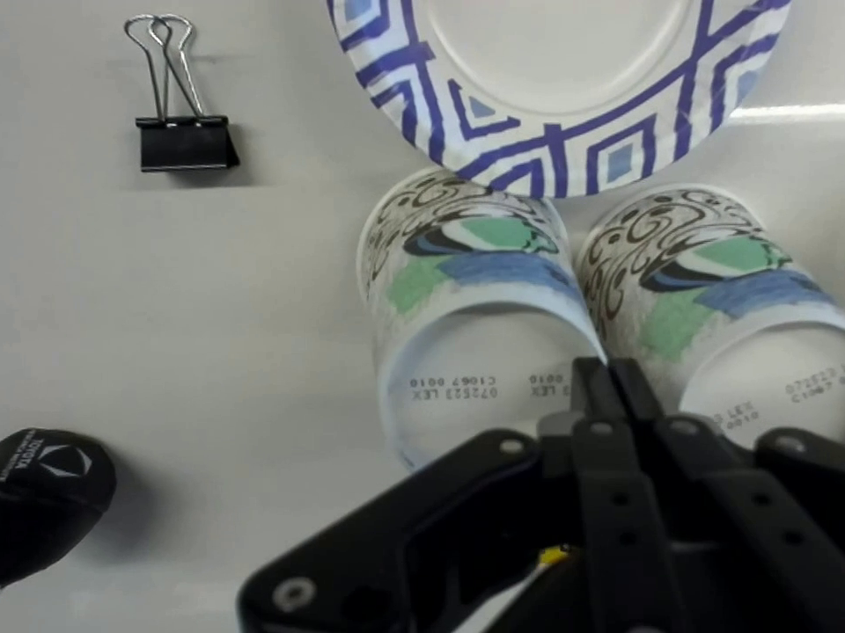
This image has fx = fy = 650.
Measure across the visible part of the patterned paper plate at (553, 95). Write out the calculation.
Actual size ≈ 12.4 cm
Edges: (371, 98), (742, 98)
Size in the image = 742 − 371 = 371 px
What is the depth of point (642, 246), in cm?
23.8
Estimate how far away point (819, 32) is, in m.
0.24
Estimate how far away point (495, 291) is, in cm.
16.0
